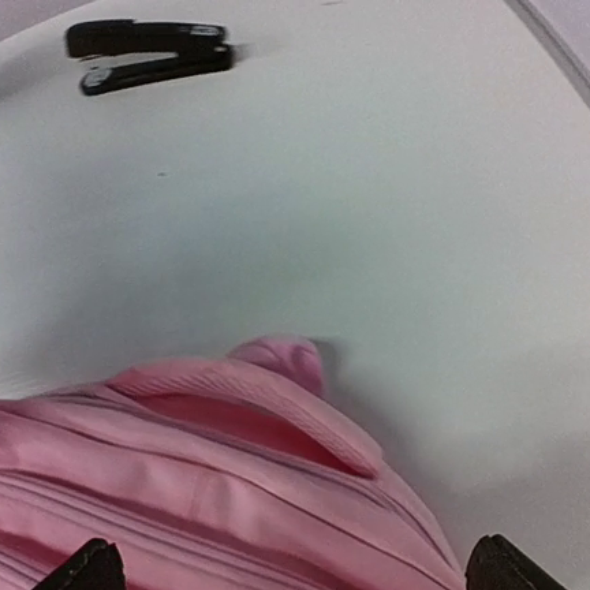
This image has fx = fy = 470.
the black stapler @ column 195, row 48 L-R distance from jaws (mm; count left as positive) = +93
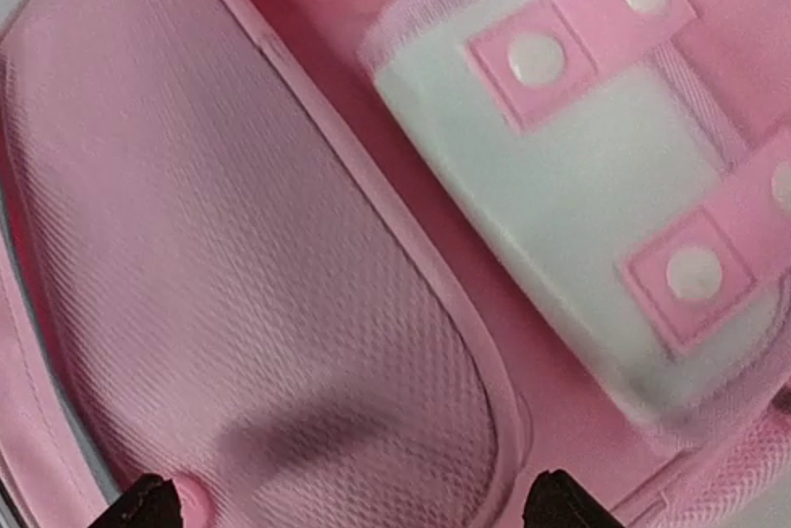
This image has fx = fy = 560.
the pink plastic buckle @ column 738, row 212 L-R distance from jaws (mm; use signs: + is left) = -87
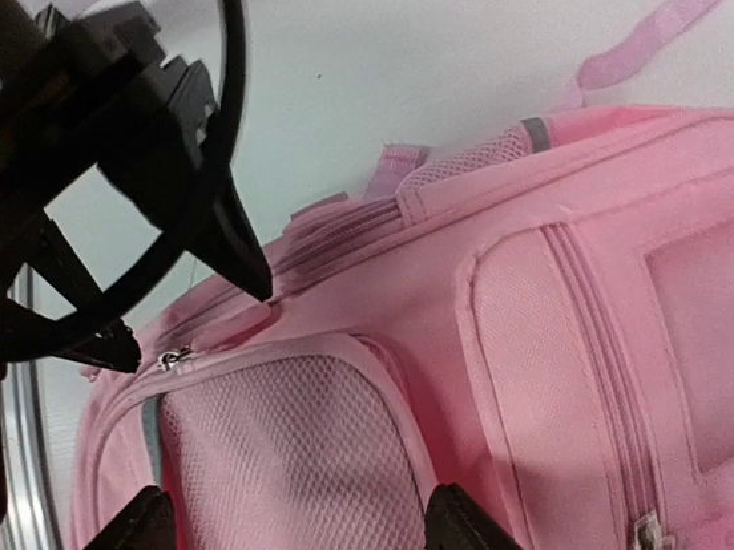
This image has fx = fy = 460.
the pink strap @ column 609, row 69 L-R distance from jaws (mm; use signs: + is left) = -208
